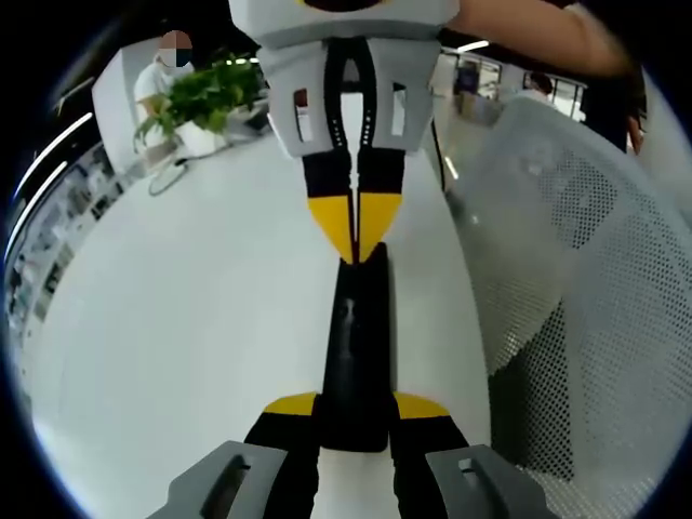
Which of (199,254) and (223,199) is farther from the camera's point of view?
(223,199)

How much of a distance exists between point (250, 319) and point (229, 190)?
24.4 cm

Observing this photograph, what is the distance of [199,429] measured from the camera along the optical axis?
0.348 feet

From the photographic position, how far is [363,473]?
0.096 m

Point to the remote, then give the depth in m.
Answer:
[357, 334], 0.144 m

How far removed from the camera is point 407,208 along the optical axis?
0.768 ft

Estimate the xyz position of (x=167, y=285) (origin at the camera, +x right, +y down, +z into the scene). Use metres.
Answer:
(-0.210, 0.009, 0.188)

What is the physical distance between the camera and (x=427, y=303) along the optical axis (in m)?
0.162

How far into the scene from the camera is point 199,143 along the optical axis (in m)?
0.432

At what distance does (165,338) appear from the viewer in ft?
0.490

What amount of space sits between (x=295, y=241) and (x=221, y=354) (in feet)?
0.400

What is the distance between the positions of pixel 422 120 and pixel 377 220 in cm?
6.3

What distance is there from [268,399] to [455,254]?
186 mm

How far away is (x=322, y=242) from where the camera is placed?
0.208 metres

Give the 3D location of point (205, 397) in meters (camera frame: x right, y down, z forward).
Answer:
(-0.110, 0.087, 0.122)

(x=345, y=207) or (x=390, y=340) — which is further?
(x=390, y=340)

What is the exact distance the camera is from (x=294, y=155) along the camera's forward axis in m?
0.105

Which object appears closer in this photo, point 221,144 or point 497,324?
point 497,324
